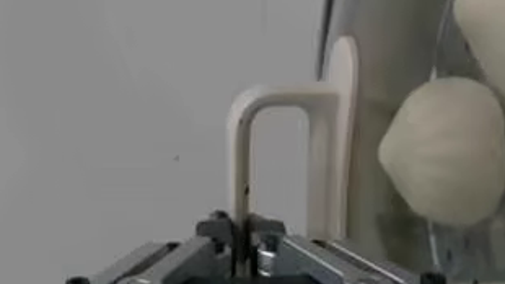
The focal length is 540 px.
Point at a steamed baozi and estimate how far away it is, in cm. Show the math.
Position in the image: (442, 147)
Edges: (443, 79), (443, 222)
Span in pixels = 222 − 79 = 143 px
Actual span ≈ 7.2 cm
Distance = focal length × actual span / span in pixels = 540 × 7.2 / 143 = 27.2 cm
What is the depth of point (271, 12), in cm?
50.9
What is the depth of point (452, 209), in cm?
26.0
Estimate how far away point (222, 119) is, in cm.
52.6
